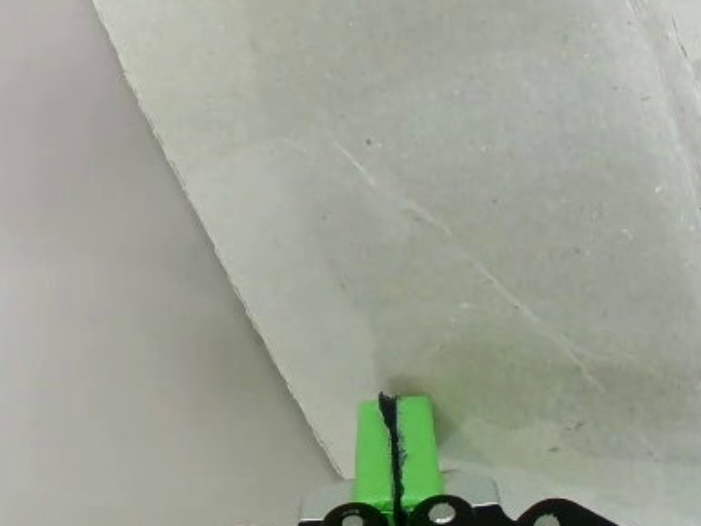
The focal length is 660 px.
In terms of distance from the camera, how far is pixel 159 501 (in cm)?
22.8

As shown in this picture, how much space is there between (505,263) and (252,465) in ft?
0.46

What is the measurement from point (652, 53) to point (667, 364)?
0.06m

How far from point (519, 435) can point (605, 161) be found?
72 millimetres

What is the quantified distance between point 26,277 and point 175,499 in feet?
0.32

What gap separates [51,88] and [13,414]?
11.9 centimetres

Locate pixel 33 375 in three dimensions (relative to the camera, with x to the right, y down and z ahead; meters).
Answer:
(-0.111, 0.040, 0.212)

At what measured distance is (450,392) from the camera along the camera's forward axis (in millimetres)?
150

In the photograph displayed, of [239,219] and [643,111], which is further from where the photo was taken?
[239,219]

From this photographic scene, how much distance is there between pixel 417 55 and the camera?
107 millimetres

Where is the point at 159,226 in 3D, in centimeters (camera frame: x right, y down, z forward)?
(-5.8, -1.1, 19.4)

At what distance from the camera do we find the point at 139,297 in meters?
0.20

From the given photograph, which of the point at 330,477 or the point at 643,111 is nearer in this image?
the point at 643,111

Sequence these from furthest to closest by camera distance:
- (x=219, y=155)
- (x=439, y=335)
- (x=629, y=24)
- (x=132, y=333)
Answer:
1. (x=132, y=333)
2. (x=219, y=155)
3. (x=439, y=335)
4. (x=629, y=24)

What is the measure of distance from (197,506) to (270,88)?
160mm

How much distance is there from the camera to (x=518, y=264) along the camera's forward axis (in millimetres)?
117

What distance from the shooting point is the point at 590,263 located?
10.7cm

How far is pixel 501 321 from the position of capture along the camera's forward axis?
0.419ft

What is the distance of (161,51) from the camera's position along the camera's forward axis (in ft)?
0.53

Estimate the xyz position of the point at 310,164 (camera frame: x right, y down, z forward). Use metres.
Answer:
(-0.009, -0.022, 0.145)

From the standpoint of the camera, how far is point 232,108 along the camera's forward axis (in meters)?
0.15

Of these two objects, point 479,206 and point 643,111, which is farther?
point 479,206

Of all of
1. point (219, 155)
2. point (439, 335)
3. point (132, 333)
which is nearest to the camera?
point (439, 335)
